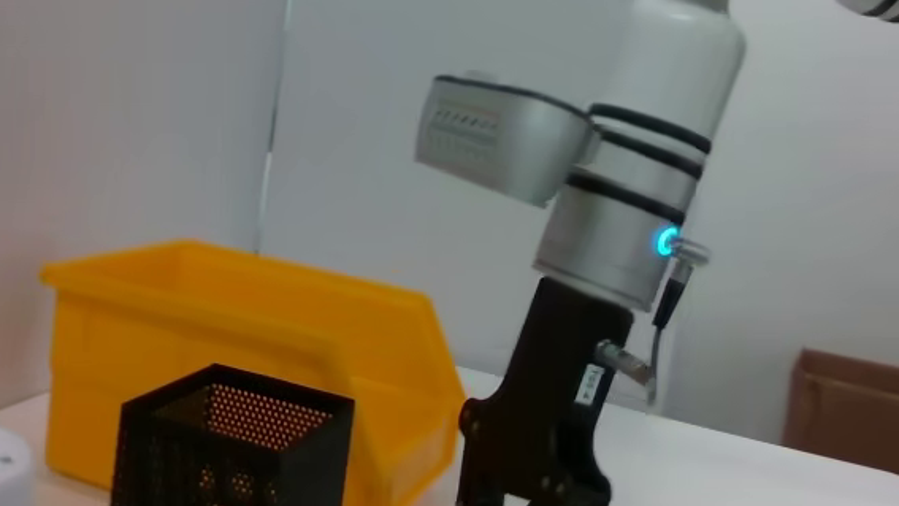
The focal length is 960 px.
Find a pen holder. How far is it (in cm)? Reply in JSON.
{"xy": [233, 452], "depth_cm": 35.4}
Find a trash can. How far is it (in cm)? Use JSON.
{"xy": [249, 345], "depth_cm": 48.8}
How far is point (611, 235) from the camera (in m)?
0.45
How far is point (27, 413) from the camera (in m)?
0.64
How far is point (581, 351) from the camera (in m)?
0.46
